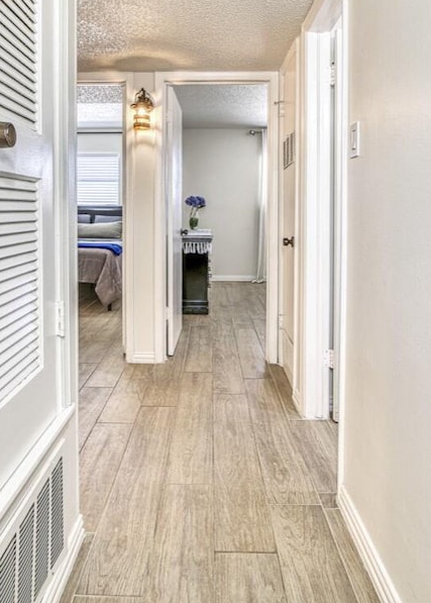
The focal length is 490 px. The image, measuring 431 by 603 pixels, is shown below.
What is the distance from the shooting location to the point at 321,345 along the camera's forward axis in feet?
8.65

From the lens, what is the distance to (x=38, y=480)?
1211mm

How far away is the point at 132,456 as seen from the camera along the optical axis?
7.31ft

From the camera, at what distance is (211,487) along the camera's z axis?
2.00m

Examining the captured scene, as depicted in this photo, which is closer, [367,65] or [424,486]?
[424,486]

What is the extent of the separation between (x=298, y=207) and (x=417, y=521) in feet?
5.88

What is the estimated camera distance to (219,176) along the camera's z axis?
7299 millimetres

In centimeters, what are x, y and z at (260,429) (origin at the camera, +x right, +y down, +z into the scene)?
(22, 62, 253)

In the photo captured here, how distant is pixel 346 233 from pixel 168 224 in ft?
6.45

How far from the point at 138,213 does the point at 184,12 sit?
148 cm

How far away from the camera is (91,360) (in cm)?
369

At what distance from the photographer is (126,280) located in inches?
139

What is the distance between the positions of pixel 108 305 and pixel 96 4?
385 centimetres

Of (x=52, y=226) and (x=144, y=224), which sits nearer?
(x=52, y=226)

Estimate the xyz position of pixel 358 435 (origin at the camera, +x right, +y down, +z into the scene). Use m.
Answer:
(0.46, 0.43, 1.71)

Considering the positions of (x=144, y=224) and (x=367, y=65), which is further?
(x=144, y=224)

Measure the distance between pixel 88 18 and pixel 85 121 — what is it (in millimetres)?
4658

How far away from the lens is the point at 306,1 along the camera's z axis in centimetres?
221

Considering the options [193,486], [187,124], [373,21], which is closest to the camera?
[373,21]

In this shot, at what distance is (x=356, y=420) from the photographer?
1.73 m

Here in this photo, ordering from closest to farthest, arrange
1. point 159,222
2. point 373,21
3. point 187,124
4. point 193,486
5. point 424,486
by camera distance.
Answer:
point 424,486, point 373,21, point 193,486, point 159,222, point 187,124

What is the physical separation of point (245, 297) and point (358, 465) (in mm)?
4566

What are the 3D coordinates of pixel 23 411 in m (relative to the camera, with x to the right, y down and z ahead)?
(-0.44, 0.25, 1.13)
